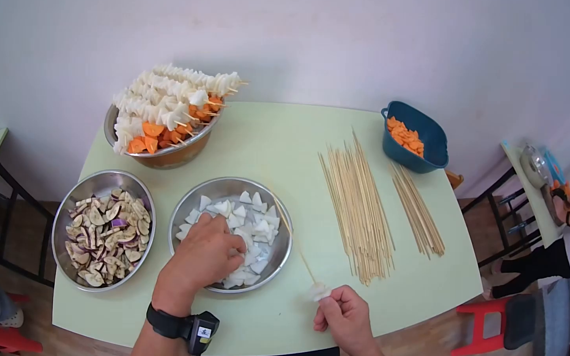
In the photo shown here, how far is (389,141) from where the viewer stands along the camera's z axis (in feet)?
1.84

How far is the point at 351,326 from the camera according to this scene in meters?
0.29

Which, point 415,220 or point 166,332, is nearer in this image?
point 166,332

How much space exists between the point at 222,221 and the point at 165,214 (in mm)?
114

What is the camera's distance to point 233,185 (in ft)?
1.62

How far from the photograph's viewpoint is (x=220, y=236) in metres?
0.33

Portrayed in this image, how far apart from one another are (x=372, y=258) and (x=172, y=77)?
1.772ft

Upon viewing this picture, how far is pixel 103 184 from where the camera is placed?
0.47 meters

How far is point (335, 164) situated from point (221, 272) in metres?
0.35

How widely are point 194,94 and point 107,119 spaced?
235 mm

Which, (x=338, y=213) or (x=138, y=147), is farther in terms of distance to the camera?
(x=338, y=213)

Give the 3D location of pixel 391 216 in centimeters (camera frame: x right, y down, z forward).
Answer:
(27.7, 9.9, 58.5)

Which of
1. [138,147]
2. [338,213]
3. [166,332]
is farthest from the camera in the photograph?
[338,213]

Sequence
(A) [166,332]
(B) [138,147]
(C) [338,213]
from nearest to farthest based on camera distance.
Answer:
(A) [166,332] → (B) [138,147] → (C) [338,213]

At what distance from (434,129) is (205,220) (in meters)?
0.65

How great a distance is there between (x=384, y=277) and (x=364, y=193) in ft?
0.62

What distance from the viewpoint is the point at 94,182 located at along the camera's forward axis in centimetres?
45.7

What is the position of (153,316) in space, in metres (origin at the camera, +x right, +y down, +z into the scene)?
(-0.180, 0.189, 0.256)

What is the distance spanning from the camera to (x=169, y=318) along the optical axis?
255 millimetres

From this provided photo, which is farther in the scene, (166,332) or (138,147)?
(138,147)

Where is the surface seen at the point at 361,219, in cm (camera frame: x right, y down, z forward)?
(15.9, 8.5, 48.2)

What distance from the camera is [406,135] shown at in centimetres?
60.1

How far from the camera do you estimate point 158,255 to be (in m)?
0.34
